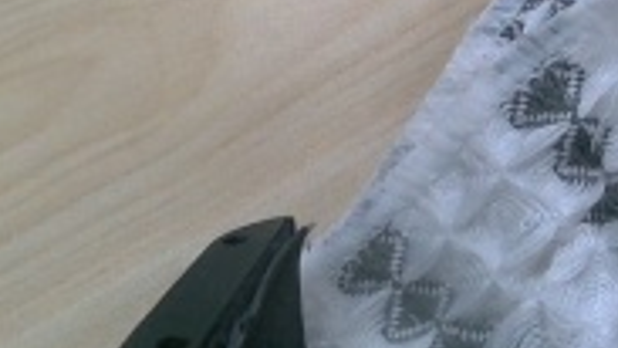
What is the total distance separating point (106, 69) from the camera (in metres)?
0.161

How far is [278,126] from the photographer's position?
149 millimetres

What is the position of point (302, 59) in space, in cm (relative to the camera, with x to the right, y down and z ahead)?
(-0.1, -2.4, 15.7)

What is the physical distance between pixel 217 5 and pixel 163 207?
49mm

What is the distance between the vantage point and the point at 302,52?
158 millimetres

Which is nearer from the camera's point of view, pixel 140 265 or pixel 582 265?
pixel 582 265

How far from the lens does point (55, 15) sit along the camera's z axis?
17.0 cm

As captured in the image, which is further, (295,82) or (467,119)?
(295,82)

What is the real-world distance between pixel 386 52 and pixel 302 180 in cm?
3.5

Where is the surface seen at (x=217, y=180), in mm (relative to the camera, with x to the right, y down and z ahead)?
(-16, 2, 144)

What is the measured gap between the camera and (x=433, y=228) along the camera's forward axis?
94mm

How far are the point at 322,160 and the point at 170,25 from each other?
4.8cm

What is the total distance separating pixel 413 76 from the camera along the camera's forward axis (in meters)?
0.151

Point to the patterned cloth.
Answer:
[572,326]

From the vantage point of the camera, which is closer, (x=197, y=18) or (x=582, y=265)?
(x=582, y=265)

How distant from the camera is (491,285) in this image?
0.293ft

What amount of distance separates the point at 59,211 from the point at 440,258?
0.269 ft

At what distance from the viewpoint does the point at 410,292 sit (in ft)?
0.303
